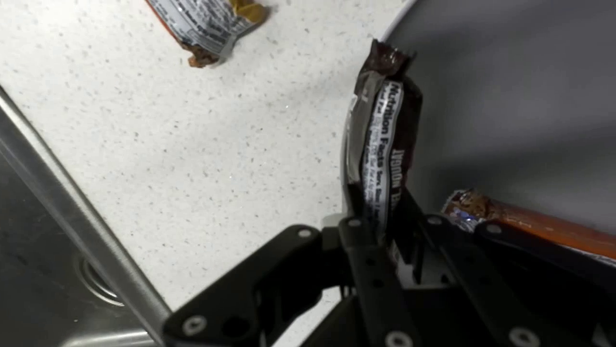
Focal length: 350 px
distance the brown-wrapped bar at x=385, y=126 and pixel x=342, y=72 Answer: Approx. 7.1 cm.
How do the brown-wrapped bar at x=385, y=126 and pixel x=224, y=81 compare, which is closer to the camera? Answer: The brown-wrapped bar at x=385, y=126.
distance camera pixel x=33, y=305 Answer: Approx. 58.5 cm.
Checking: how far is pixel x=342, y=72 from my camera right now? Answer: Approx. 19.5 cm.
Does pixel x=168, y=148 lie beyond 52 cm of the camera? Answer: Nope.
